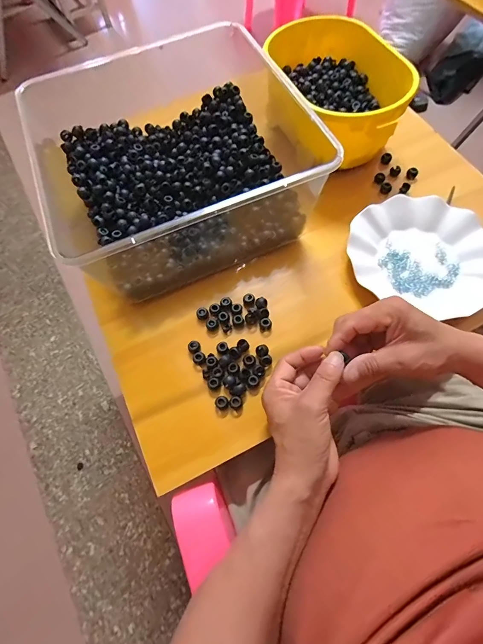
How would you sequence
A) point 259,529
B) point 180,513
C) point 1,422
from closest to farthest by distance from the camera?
point 259,529 → point 180,513 → point 1,422

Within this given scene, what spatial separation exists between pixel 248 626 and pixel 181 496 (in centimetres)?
12.6

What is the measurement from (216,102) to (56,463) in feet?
2.913

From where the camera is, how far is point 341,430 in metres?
0.406

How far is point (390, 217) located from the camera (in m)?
0.457

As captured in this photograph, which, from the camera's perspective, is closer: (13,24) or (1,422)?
(1,422)

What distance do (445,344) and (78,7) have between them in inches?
91.97

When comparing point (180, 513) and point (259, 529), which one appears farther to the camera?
point (180, 513)

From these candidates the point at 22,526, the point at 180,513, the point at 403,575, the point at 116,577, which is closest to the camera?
the point at 403,575

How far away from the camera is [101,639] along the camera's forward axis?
680mm

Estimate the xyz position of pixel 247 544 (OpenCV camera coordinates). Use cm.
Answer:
(0.5, 19.1, 28.0)

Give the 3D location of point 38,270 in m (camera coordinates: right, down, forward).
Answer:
(-0.675, -0.172, 1.087)

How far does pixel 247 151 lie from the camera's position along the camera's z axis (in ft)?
1.480

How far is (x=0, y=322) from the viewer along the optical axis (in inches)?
40.21

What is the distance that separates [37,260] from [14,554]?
84.7 centimetres

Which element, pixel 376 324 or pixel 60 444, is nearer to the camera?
pixel 376 324

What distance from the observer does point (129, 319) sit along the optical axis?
427 millimetres

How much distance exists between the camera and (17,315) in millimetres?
1024

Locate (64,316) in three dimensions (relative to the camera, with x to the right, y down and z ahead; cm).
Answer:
(-54.7, -1.6, 101.0)

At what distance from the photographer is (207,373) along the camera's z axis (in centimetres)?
39.0

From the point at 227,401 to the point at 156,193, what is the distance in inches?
11.75

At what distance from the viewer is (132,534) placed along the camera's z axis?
0.760 meters

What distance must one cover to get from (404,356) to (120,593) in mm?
815
